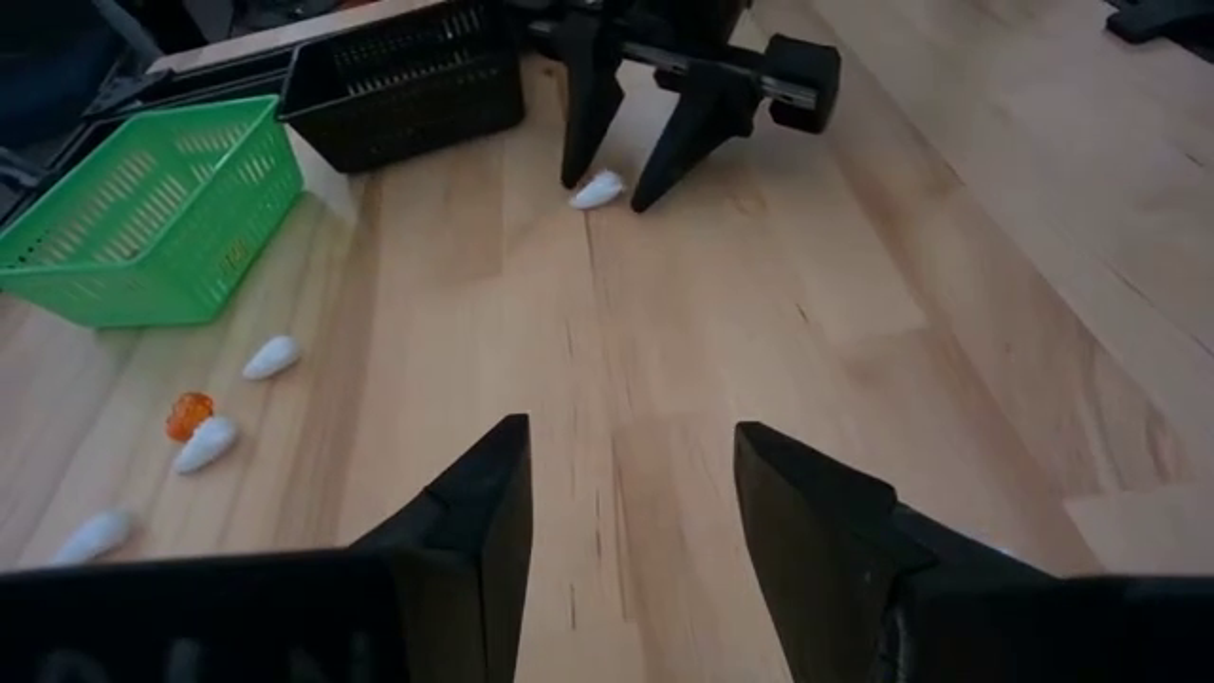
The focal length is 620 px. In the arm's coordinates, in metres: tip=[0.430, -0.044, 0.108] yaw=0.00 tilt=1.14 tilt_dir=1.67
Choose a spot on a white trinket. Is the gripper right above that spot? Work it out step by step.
White trinket: pixel (213, 439)
Going straight down, the gripper lands at: (715, 657)
Offset right in the picture ≈ -0.207 m
Offset up in the picture ≈ 0.095 m
Picture right, in the arm's axes = (cos(yaw), sin(yaw)) = (cos(0.00), sin(0.00)) = (1.000, 0.000)
Picture up, in the arm's axes = (-sin(yaw), cos(yaw)) = (0.000, 1.000)
Move = offset right × picture right + offset up × picture up = -0.207 × (1.000, 0.000) + 0.095 × (0.000, 1.000) = (-0.207, 0.095) m
Target = tip + move = (0.430, -0.044) + (-0.207, 0.095) = (0.223, 0.051) m
Length of the move = √((-0.207)² + 0.095²) = 0.228 m
Lined up (within 0.02 m)? 0.228 ≥ 0.02, so no
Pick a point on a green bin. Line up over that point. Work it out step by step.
Green bin: pixel (196, 215)
Going straight down, the gripper lands at: (715, 657)
Offset right in the picture ≈ -0.237 m
Offset up in the picture ≈ 0.203 m
Picture right, in the arm's axes = (cos(yaw), sin(yaw)) = (cos(0.00), sin(0.00)) = (1.000, 0.000)
Picture up, in the arm's axes = (-sin(yaw), cos(yaw)) = (0.000, 1.000)
Move = offset right × picture right + offset up × picture up = -0.237 × (1.000, 0.000) + 0.203 × (0.000, 1.000) = (-0.237, 0.203) m
Target = tip + move = (0.430, -0.044) + (-0.237, 0.203) = (0.193, 0.159) m
Length of the move = √((-0.237)² + 0.203²) = 0.312 m
Lined up before the move (within 0.02 m)? 0.312 ≥ 0.02, so no
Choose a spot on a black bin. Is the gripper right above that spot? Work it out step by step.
Black bin: pixel (403, 86)
Going straight down, the gripper lands at: (715, 657)
Offset right in the picture ≈ -0.143 m
Offset up in the picture ≈ 0.297 m
Picture right, in the arm's axes = (cos(yaw), sin(yaw)) = (cos(0.00), sin(0.00)) = (1.000, 0.000)
Picture up, in the arm's axes = (-sin(yaw), cos(yaw)) = (0.000, 1.000)
Move = offset right × picture right + offset up × picture up = -0.143 × (1.000, 0.000) + 0.297 × (0.000, 1.000) = (-0.143, 0.297) m
Target = tip + move = (0.430, -0.044) + (-0.143, 0.297) = (0.287, 0.253) m
Length of the move = √((-0.143)² + 0.297²) = 0.330 m
Lined up (within 0.02 m)? 0.330 ≥ 0.02, so no
